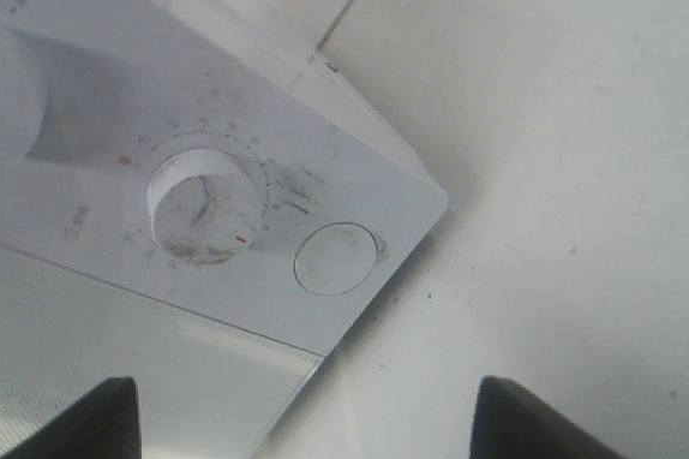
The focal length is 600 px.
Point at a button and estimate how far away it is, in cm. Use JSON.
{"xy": [336, 258], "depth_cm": 24.4}
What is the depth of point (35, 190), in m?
0.195
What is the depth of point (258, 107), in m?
0.199
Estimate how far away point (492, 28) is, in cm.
30.2
